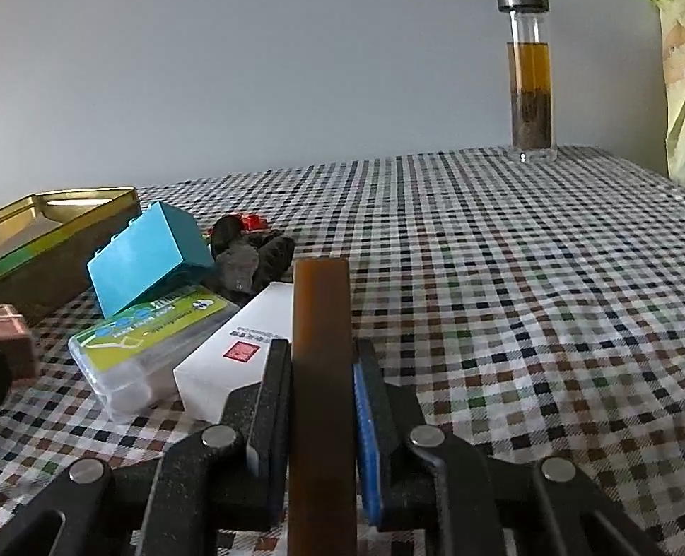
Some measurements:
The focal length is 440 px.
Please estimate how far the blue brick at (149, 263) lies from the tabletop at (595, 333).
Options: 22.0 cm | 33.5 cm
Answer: 22.0 cm
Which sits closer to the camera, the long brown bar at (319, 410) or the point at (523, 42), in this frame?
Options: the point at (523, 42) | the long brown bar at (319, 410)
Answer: the long brown bar at (319, 410)
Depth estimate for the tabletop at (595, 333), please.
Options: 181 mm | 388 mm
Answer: 181 mm
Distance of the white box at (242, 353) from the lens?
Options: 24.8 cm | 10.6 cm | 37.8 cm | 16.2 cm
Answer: 16.2 cm
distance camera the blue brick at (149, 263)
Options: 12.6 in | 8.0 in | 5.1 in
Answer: 8.0 in
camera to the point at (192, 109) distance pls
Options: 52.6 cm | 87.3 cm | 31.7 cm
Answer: 52.6 cm
